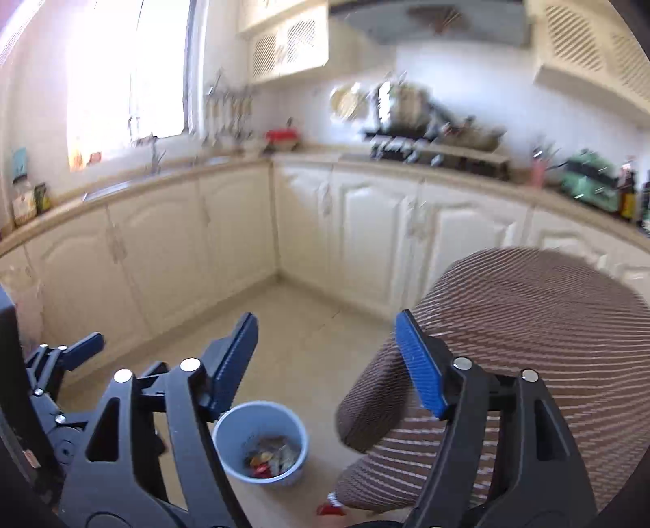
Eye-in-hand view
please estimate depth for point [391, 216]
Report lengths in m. 0.935
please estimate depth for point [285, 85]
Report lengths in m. 1.562
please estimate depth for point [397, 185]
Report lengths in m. 0.873
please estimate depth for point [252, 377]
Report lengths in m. 0.911
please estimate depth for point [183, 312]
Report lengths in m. 1.059
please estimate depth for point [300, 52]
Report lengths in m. 1.152
